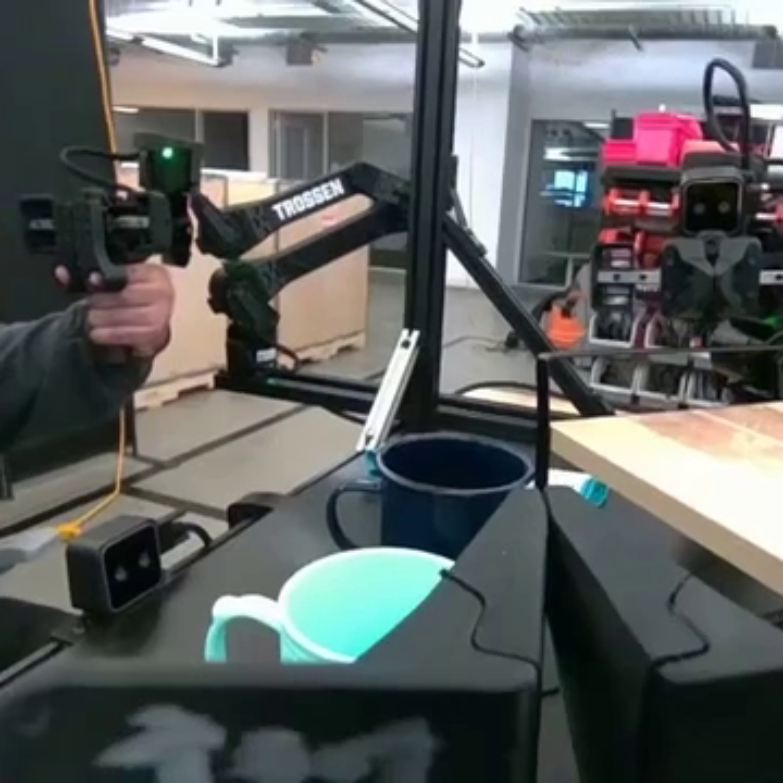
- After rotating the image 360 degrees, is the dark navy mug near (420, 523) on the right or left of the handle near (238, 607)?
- right
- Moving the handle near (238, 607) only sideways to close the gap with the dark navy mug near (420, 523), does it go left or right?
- right
